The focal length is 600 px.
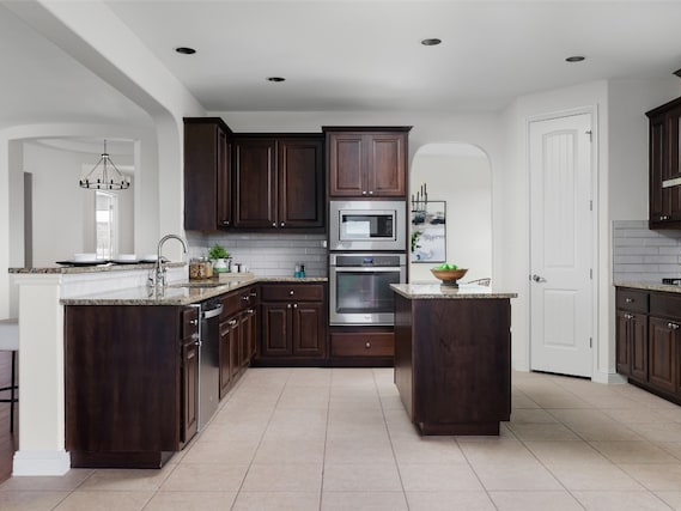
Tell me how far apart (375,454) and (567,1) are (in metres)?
2.96

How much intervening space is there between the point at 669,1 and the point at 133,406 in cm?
393

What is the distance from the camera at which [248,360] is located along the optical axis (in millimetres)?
5387

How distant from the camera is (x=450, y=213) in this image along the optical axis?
31.2 feet

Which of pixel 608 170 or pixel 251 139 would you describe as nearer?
pixel 608 170

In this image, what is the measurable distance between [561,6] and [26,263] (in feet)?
26.1

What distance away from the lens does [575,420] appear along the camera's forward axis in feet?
13.1

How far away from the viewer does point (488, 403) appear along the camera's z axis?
3646mm

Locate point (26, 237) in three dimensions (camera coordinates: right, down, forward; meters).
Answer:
(-4.68, -0.27, 8.92)

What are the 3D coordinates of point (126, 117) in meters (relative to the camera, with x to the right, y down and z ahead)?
(-2.47, -1.59, 6.90)

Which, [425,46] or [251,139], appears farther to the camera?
[251,139]

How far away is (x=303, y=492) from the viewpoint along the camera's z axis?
110 inches

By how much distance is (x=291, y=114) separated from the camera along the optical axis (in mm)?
6452

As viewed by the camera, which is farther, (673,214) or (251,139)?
(251,139)

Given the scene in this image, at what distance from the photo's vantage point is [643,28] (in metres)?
4.08

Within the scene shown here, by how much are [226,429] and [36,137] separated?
17.6 ft

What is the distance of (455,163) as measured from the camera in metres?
9.58

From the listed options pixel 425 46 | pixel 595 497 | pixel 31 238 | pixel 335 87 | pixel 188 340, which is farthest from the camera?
pixel 31 238

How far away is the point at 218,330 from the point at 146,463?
110cm

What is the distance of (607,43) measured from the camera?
4.38m

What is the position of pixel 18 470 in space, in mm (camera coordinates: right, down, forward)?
(-1648, 1103, 3059)

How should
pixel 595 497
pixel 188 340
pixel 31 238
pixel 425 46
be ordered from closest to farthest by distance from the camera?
1. pixel 595 497
2. pixel 188 340
3. pixel 425 46
4. pixel 31 238

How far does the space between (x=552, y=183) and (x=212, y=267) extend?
334cm
